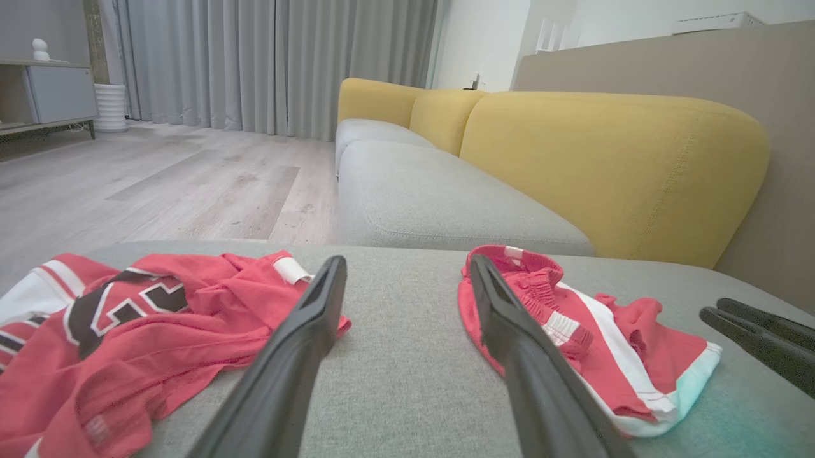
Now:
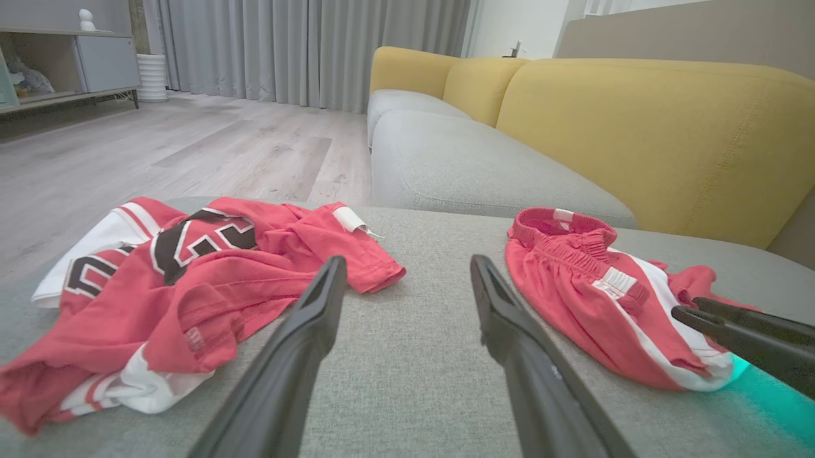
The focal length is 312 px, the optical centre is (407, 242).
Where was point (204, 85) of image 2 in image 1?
[167, 114]
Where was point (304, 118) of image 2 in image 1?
[271, 147]
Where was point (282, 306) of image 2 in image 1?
[212, 373]
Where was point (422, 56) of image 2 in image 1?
[388, 88]
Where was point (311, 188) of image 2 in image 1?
[276, 219]
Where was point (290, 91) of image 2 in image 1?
[256, 120]
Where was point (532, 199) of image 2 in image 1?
[491, 229]
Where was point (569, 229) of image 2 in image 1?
[521, 265]
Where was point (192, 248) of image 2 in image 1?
[112, 314]
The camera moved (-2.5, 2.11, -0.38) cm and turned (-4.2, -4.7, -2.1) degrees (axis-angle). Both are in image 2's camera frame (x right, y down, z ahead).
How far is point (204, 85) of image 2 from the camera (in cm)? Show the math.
In image 1: (167, 114)
Lens distortion: small
Corrected for the turn = (167, 114) rotated by (4.2, 4.7, 2.1) degrees = (203, 87)
Parallax in y = 87 - 85 = 2 px, too small to triangulate
Depth by eye ~ 313.8 cm
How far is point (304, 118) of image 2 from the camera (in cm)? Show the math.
In image 1: (271, 147)
Lens distortion: small
Corrected for the turn = (271, 147) rotated by (4.2, 4.7, 2.1) degrees = (301, 120)
Parallax in x = 301 - 304 = -3 px, too small to triangulate
Depth by eye ~ 275.8 cm
